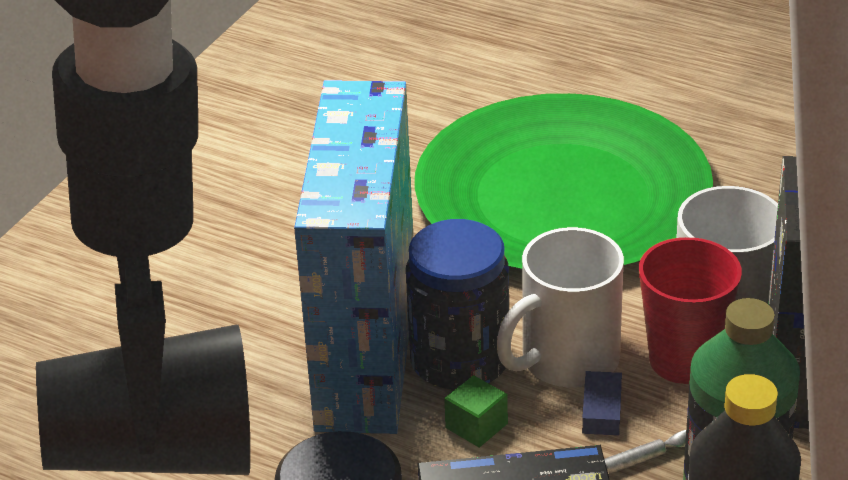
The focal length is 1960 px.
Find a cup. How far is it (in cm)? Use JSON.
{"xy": [679, 317], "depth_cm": 136.8}
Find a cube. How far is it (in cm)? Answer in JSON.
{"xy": [476, 411], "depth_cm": 135.7}
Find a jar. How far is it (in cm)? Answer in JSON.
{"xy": [456, 301], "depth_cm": 136.0}
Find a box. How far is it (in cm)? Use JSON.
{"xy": [356, 256], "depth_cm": 128.7}
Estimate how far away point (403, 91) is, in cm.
139.3
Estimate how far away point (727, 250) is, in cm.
139.7
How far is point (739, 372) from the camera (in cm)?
124.1
